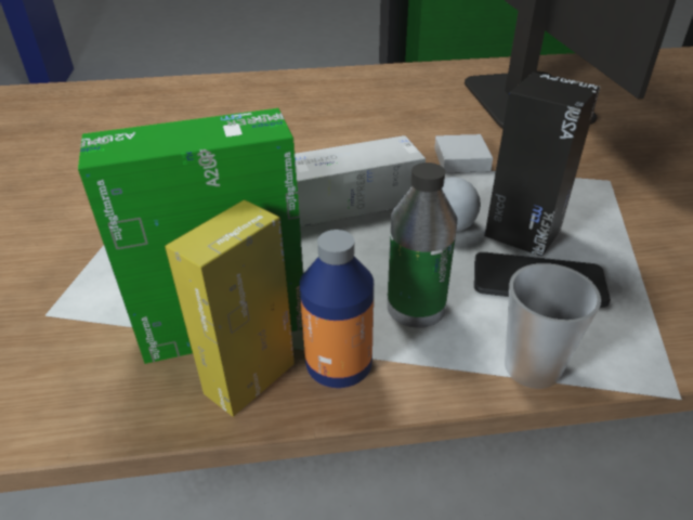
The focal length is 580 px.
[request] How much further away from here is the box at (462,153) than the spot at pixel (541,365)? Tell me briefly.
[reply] My estimate is 32.6 centimetres.
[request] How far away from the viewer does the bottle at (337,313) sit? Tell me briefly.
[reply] 47.5 centimetres.
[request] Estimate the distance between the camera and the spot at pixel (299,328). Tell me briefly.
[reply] Roughly 59.1 centimetres.
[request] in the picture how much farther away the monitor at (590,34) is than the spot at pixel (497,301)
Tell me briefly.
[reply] Around 17.7 centimetres deeper.
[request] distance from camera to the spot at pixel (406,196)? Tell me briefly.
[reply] 53.1 centimetres from the camera.
